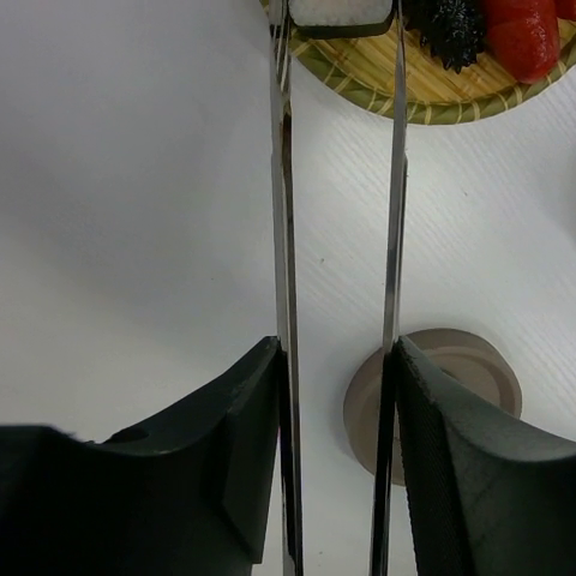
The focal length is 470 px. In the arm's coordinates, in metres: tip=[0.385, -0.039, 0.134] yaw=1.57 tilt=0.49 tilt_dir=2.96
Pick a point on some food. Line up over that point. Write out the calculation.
Food: pixel (450, 24)
Where the gripper would land: (316, 243)
Error right in the image ≈ 0.056 m
Error up in the image ≈ 0.102 m
Image right, in the arm's axes = (cos(yaw), sin(yaw)) = (cos(1.57), sin(1.57)) = (0.001, 1.000)
Image up, in the arm's axes = (-sin(yaw), cos(yaw)) = (-1.000, 0.001)
Move = error right · image right + error up · image up = 0.056 · (0.001, 1.000) + 0.102 · (-1.000, 0.001) = (-0.102, 0.056) m
Goal = tip + move = (0.385, -0.039) + (-0.102, 0.056) = (0.283, 0.017) m
Distance to move = √((-0.102)² + 0.056²) = 0.116 m
Lined up already (within 0.02 m)? 0.116 ≥ 0.02, so no
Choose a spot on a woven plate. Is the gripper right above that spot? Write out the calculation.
Woven plate: pixel (357, 66)
Where the gripper would land: (316, 243)
Error right in the image ≈ 0.018 m
Error up in the image ≈ 0.087 m
Image right, in the arm's axes = (cos(yaw), sin(yaw)) = (cos(1.57), sin(1.57)) = (0.001, 1.000)
Image up, in the arm's axes = (-sin(yaw), cos(yaw)) = (-1.000, 0.001)
Move = error right · image right + error up · image up = 0.018 · (0.001, 1.000) + 0.087 · (-1.000, 0.001) = (-0.087, 0.018) m
Goal = tip + move = (0.385, -0.039) + (-0.087, 0.018) = (0.298, -0.021) m
Distance to move = √((-0.087)² + 0.018²) = 0.089 m
Lined up (within 0.02 m)? 0.089 ≥ 0.02, so no
